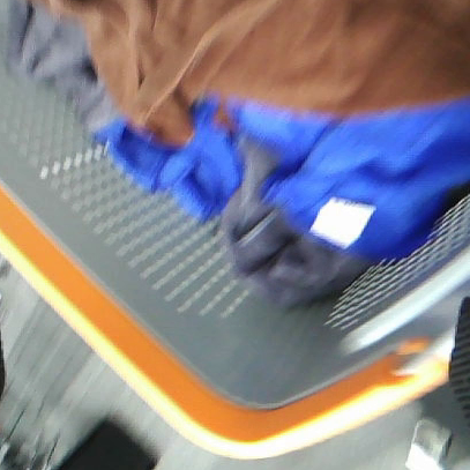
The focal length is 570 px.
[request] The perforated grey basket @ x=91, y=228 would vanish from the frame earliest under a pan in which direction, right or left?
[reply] right
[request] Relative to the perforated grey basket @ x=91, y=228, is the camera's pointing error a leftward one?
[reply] no
